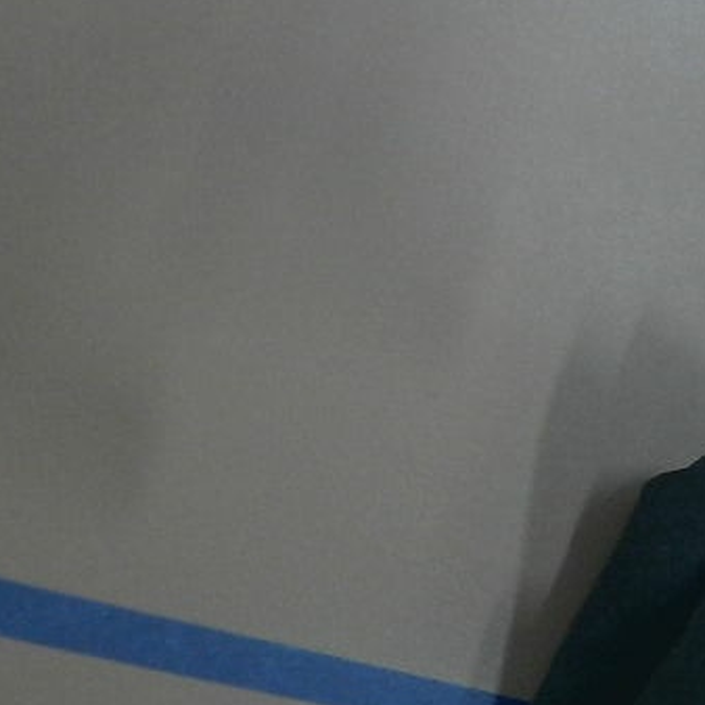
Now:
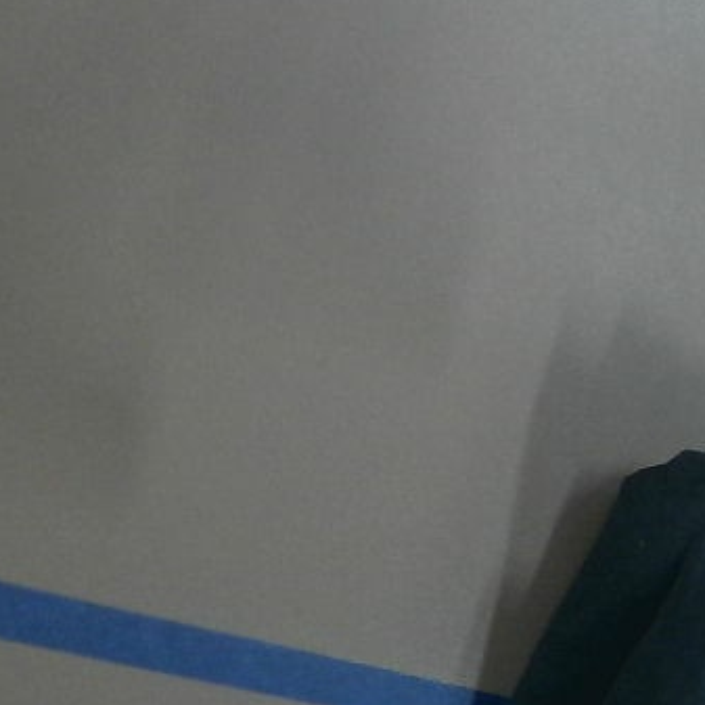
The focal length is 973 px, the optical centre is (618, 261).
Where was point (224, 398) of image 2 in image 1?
[247, 401]
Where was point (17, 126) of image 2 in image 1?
[41, 129]
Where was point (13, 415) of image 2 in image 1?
[37, 418]
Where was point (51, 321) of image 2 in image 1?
[74, 324]
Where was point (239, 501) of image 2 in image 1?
[261, 504]
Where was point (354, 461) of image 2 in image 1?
[375, 464]
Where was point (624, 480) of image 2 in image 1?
[644, 484]
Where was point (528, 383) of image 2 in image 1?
[547, 387]
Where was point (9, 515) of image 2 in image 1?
[33, 518]
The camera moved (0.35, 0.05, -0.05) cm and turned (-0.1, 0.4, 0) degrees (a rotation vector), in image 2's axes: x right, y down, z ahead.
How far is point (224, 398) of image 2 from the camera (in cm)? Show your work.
In image 1: (247, 401)
Lens distortion: small
Without the rotation = (247, 401) rotated by (0.1, -0.4, 0) degrees = (239, 400)
Shift in x = 239 − 224 = 15 px
Pixels from centre = 239 − 618 = -379 px
Depth = (focal length × move right − pixels from centre × move ahead) ÷ shift = (973 × 0.35 − (-379) × (-0.05)) ÷ 15 = (340.55 − 18.95) ÷ 15 = 321.6 ÷ 15 = 21.4 cm
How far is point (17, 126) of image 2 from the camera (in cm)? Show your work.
In image 1: (41, 129)
Lens distortion: small
Without the rotation = (41, 129) rotated by (0.1, -0.4, 0) degrees = (32, 127)
Shift in x = 32 − 17 = 15 px
Pixels from centre = 32 − 618 = -586 px
Depth = (focal length × move right − pixels from centre × move ahead) ÷ shift = (973 × 0.35 − (-586) × (-0.05)) ÷ 15 = (340.55 − 29.3) ÷ 15 = 311.25 ÷ 15 = 20.8 cm
